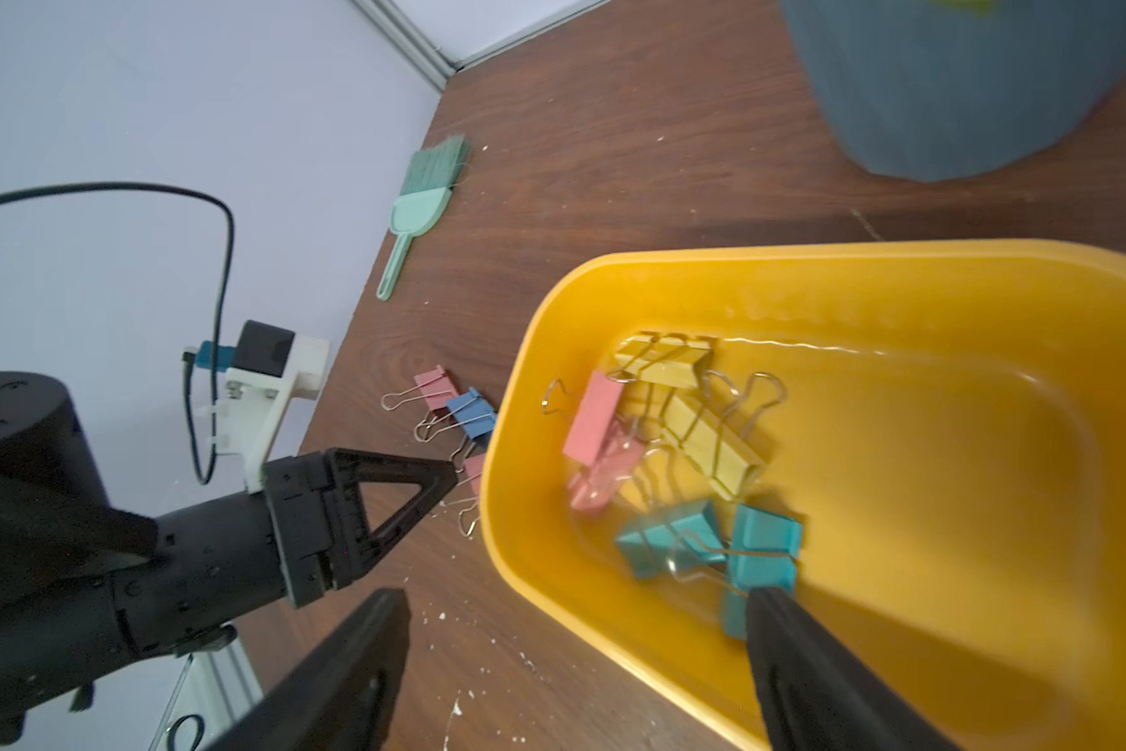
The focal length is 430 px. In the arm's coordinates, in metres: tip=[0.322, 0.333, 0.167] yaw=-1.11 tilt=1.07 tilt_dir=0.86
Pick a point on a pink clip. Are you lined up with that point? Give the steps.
Pink clip: at (583, 443)
Where the gripper would land if lowered straight down: (744, 615)
Gap right in the picture: about -0.070 m
Gap up in the picture: about 0.084 m
Picture right, in the arm's axes = (cos(yaw), sin(yaw)) = (cos(-1.11), sin(-1.11)) = (0.445, -0.896)
Picture up, in the arm's axes = (-sin(yaw), cos(yaw)) = (0.896, 0.445)
Move = gap right * picture right + gap up * picture up = -0.070 * (0.445, -0.896) + 0.084 * (0.896, 0.445) = (0.044, 0.100) m
Target = tip + move = (0.322, 0.333) + (0.044, 0.100) = (0.366, 0.433) m
Distance to move = sqrt(0.044^2 + 0.100^2) = 0.109 m
Lined up (within 0.02 m)? 0.109 >= 0.02, so no
